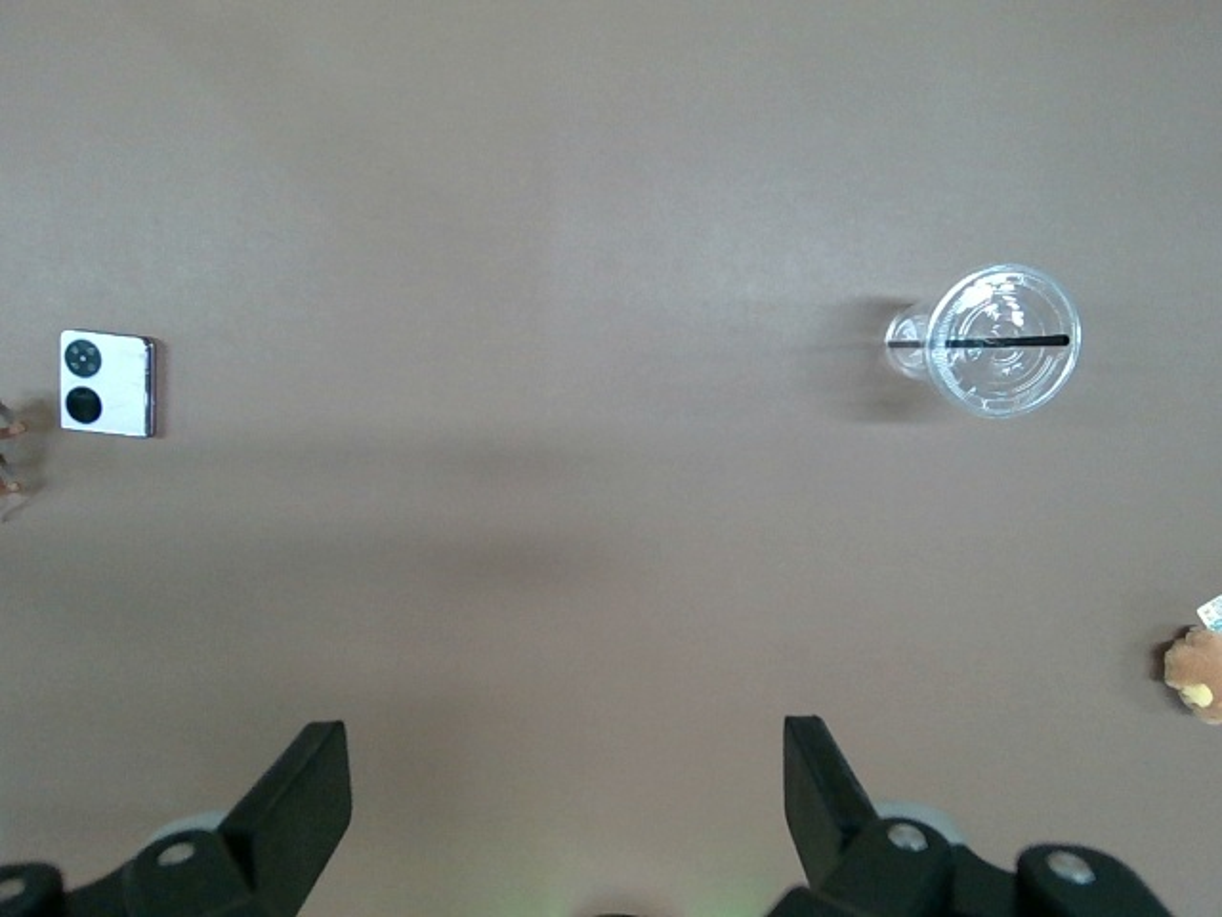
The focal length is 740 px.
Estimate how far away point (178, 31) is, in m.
0.59
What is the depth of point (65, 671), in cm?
68.3
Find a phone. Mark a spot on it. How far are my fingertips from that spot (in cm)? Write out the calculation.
Where the fingertips would meet: at (566, 730), depth ≈ 16.4 cm
Phone: at (107, 371), depth ≈ 62.2 cm
Forward = object depth − fingertip depth = 62.2 − 16.4 = 45.8 cm
Right of the fingertips ≈ -42.1 cm
Down from the fingertips ≈ -13.6 cm
Total distance = √(forward² + right² + down²) = √(45.8² + (-42.1)² + (-13.6)²) = 63.7 cm
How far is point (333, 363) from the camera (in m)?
0.63
